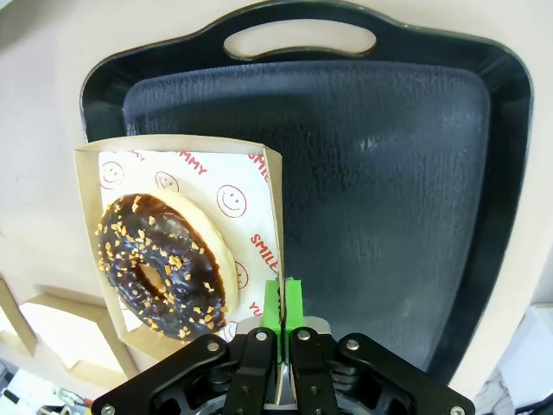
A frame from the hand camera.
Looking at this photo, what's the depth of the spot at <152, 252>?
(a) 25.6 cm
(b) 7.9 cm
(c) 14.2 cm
c
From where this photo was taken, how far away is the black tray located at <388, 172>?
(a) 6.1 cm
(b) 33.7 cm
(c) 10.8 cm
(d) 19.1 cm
d
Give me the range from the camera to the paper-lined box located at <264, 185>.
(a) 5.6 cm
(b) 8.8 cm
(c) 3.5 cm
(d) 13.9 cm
d
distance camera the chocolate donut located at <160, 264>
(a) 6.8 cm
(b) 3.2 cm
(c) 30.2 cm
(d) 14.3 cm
d
